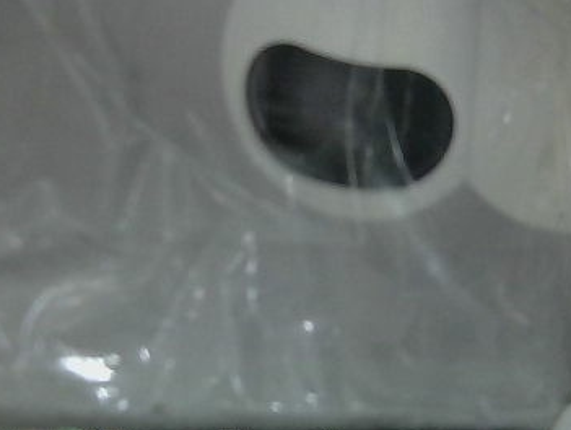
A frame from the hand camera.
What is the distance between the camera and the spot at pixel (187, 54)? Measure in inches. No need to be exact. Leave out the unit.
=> 9
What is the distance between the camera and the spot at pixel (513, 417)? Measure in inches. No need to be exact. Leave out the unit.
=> 9
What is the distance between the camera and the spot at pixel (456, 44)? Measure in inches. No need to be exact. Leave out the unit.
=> 9
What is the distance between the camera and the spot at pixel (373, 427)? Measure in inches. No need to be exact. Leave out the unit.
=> 8
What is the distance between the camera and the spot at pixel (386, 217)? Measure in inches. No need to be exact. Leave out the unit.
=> 9
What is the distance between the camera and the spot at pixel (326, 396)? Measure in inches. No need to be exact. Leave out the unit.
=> 8
